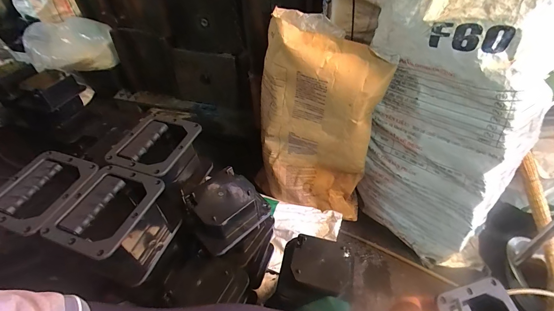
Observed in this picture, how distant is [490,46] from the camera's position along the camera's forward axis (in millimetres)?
512

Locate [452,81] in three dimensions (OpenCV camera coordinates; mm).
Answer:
(375, -157, 599)

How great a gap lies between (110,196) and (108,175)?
47 millimetres

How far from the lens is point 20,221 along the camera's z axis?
1.485 feet

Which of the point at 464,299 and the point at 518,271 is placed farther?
the point at 518,271

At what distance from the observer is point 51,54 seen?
146.4cm

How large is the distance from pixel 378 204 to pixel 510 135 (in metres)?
0.49

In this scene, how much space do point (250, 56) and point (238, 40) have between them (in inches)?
5.35

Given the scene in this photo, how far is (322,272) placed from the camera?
21.81 inches

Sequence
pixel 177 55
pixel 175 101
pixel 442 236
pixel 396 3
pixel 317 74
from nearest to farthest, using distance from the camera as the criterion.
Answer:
1. pixel 396 3
2. pixel 317 74
3. pixel 442 236
4. pixel 177 55
5. pixel 175 101

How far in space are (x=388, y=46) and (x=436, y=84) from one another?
14.0 cm

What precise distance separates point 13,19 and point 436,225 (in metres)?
2.89

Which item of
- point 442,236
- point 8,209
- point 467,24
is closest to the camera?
point 8,209

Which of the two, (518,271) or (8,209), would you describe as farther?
(518,271)

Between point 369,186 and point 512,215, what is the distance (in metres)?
0.44

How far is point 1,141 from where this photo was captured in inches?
46.32

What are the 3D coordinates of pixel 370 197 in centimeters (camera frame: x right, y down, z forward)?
(33.7, 15.2, 101.3)

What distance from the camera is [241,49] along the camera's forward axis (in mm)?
1292

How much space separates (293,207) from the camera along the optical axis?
958 millimetres

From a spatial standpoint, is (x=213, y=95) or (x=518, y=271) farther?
(x=213, y=95)

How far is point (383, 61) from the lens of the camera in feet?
2.24

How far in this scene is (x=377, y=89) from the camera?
2.217 feet

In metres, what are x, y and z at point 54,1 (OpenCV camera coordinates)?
(-1.580, -1.096, 1.990)
